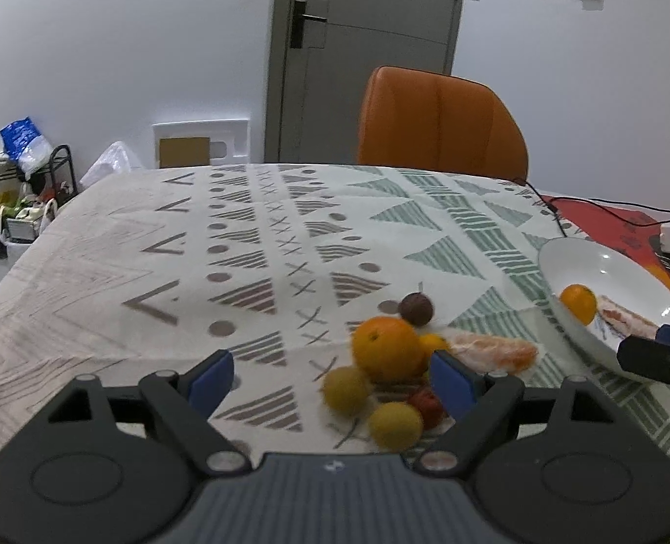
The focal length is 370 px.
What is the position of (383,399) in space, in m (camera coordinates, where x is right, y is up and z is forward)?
(0.029, -0.076, 0.207)

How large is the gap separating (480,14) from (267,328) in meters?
1.716

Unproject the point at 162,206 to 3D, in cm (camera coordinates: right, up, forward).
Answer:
(-19.3, 7.3, 37.2)

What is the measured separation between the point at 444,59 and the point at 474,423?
6.181 ft

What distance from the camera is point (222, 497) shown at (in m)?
0.049

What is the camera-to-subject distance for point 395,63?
150.5 centimetres

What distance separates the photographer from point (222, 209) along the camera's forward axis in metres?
0.376

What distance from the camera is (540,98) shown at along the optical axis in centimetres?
103.6

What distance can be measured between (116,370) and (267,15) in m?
1.602

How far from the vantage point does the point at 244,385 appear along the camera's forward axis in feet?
0.671

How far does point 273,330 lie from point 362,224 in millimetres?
174

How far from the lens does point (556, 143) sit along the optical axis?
100.9cm

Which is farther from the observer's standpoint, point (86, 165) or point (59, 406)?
point (86, 165)

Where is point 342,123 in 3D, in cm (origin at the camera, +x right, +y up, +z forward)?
(3.5, 70.3, 162.9)

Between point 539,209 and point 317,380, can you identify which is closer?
point 317,380

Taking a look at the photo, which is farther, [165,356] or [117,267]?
[117,267]

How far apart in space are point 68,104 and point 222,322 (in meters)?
1.757

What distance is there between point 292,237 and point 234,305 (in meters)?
0.105

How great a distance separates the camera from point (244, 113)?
151.2 centimetres

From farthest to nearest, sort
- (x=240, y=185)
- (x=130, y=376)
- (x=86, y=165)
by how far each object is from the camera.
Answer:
(x=86, y=165), (x=240, y=185), (x=130, y=376)

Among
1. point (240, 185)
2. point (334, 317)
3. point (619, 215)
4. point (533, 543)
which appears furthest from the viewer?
point (619, 215)

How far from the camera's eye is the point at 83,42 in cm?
110.2

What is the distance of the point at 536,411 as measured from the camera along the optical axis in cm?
8.4
